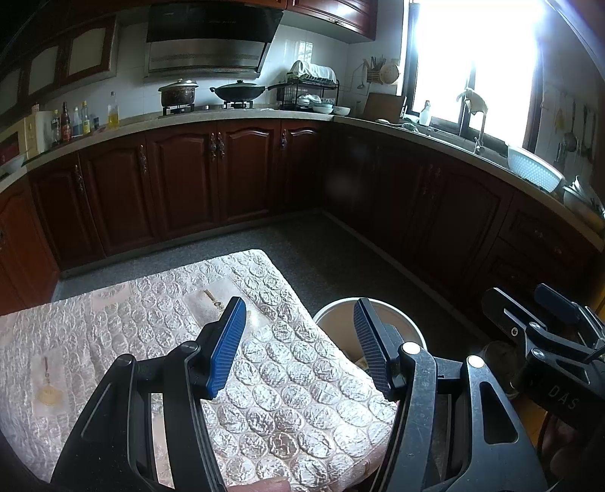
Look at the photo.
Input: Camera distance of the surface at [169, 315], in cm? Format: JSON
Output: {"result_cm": 32.6}
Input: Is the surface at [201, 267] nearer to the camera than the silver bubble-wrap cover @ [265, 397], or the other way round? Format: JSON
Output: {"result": "silver bubble-wrap cover @ [265, 397]"}
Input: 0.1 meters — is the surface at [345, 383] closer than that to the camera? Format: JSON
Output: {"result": false}
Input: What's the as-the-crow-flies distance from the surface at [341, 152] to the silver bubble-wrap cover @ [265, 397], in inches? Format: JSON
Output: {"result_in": 59.0}
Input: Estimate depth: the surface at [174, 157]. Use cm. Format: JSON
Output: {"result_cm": 102.6}
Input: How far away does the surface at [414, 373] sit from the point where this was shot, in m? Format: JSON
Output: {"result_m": 0.062}
